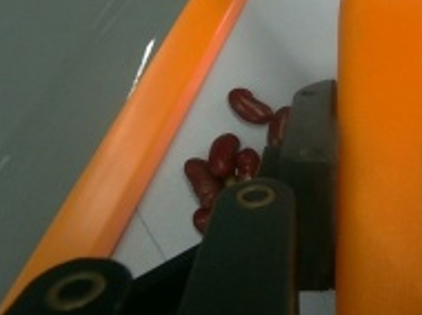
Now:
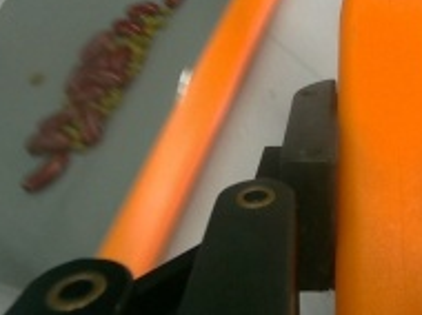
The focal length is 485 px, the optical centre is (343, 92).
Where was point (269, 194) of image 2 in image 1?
on the gripper
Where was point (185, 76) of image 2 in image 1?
moved
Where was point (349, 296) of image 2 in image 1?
moved
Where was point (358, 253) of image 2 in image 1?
moved
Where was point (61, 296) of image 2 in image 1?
on the gripper
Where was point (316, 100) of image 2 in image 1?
on the gripper
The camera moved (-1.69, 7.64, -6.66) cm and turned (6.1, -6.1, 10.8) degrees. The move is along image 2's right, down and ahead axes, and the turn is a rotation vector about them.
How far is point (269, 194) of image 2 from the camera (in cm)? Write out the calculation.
Match in image 1: it moves with the camera, so can't triangulate
Depth ≈ 7.2 cm
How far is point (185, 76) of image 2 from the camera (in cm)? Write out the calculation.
Match in image 1: it moved, so can't triangulate
Depth ≈ 20.3 cm
